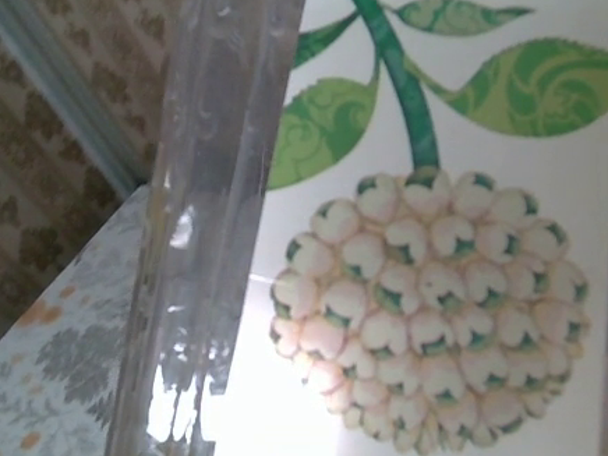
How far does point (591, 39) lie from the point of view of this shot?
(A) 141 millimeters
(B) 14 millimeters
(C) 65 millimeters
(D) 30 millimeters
(C) 65 millimeters
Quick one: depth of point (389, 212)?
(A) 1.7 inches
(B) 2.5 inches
(B) 2.5 inches
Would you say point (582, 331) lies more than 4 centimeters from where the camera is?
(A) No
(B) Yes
(B) Yes
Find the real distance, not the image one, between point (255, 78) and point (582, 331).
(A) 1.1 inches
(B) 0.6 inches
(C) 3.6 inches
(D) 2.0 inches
(D) 2.0 inches
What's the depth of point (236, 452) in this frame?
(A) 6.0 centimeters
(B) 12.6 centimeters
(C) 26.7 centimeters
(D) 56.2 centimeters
(A) 6.0 centimeters
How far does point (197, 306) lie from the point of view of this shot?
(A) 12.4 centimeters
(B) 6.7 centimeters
(B) 6.7 centimeters
